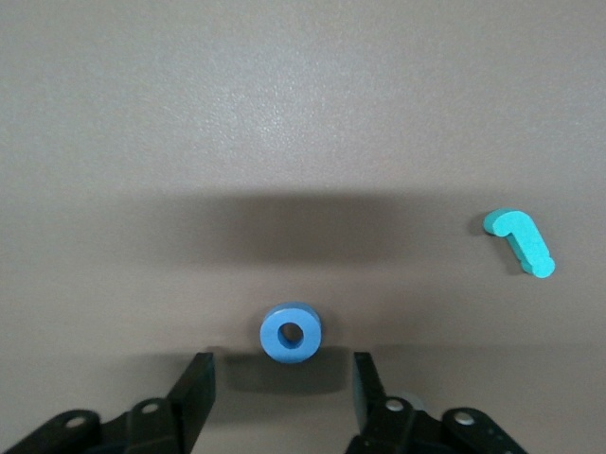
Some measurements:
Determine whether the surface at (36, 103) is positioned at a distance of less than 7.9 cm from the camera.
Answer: no
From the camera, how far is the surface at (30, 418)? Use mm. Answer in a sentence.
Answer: The surface at (30, 418) sits 163 mm from the camera.
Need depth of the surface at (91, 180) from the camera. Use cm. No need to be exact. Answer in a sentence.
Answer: The surface at (91, 180) has a depth from the camera of 15 cm.
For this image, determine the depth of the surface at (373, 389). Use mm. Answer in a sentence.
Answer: Seen from the camera, the surface at (373, 389) lies at a depth of 125 mm.
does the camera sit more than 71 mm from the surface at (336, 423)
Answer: yes
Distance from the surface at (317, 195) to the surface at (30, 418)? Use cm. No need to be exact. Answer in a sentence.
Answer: Going straight from the surface at (30, 418) to the surface at (317, 195) covers 16 cm.
